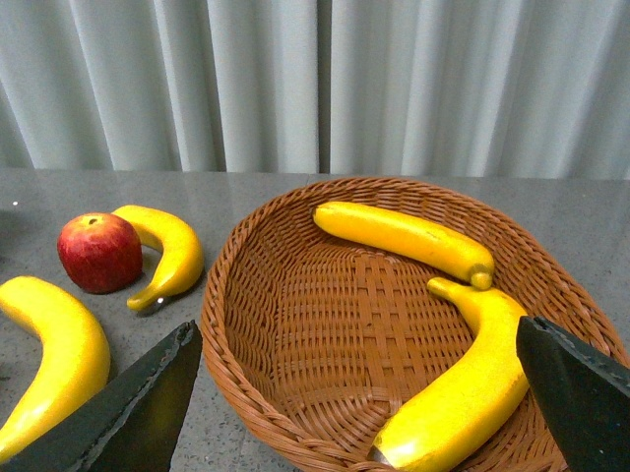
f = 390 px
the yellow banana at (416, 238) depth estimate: 14 inches
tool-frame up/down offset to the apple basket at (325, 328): 6 inches down
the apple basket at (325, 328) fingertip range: 8 inches
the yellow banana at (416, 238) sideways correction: 3 inches right
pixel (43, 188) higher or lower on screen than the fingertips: higher
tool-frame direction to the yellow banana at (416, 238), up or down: down
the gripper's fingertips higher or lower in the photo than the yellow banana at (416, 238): lower
